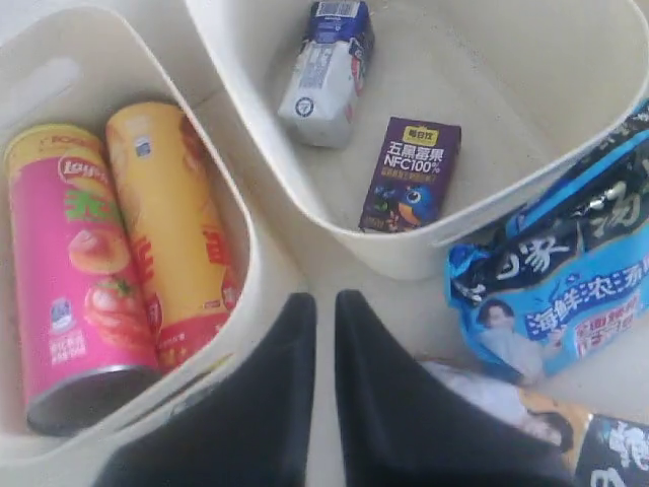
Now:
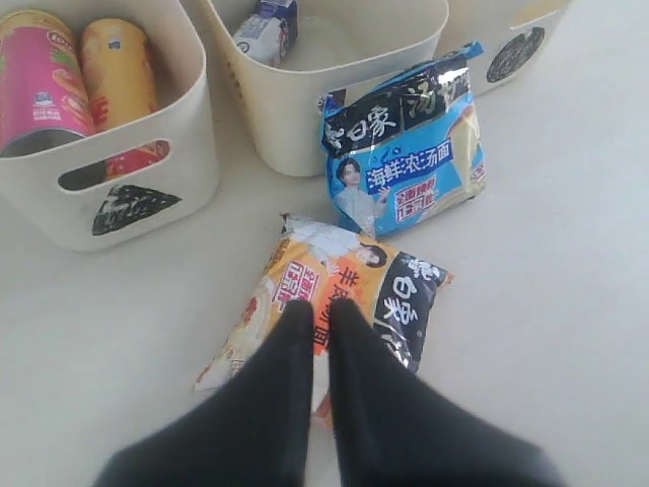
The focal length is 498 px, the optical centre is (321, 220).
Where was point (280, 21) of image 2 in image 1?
[348, 45]
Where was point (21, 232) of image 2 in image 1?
hidden
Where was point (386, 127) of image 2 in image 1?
[553, 255]
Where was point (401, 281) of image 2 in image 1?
[602, 477]
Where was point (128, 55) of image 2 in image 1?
[162, 159]
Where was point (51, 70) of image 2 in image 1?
[67, 244]
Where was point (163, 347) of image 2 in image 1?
out of view
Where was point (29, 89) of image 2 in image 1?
[43, 298]
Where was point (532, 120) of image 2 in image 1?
out of view
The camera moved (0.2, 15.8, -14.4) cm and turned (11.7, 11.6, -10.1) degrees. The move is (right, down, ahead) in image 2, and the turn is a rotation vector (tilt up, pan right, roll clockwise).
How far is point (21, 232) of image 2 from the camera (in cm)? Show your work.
Same point in image 1: hidden, so can't triangulate
Depth ≈ 44.8 cm
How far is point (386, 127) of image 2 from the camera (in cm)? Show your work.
Same point in image 1: (553, 255)
Lens distortion: small
Corrected for the turn = (553, 255) rotated by (-11.7, -11.6, 10.1) degrees = (429, 385)
Parallax in y = 385 - 127 = 258 px
Pixels from centre = 385 - 220 = 165 px
Depth = (focal length × move down - pixels from centre × move ahead) / parallax = (498 × 15.8 - 165 × (-14.4)) / 258 = (7868.4 - (-2376)) / 258 = 10244.4 / 258 = 39.7 cm
